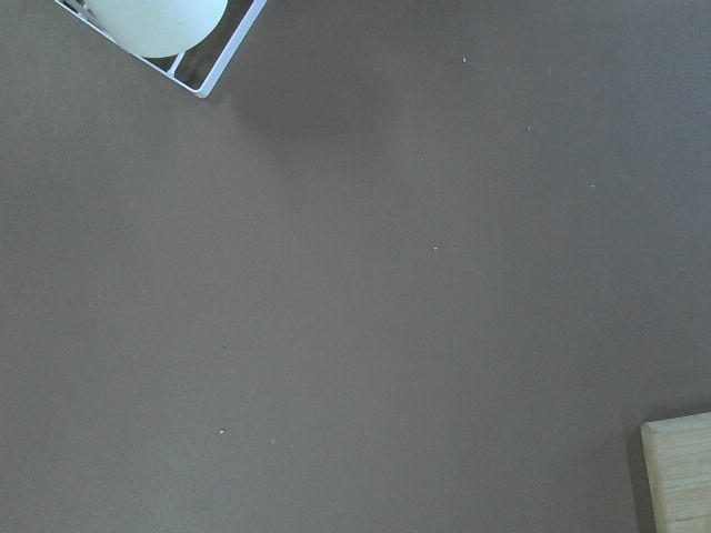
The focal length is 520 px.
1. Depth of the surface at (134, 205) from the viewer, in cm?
37.3 cm
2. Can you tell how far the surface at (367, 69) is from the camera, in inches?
14.3 in
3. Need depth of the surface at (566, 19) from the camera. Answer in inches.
14.0 in
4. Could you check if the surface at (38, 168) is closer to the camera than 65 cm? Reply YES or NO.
YES
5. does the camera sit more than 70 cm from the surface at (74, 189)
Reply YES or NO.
NO
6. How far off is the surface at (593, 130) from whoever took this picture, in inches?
14.0 in
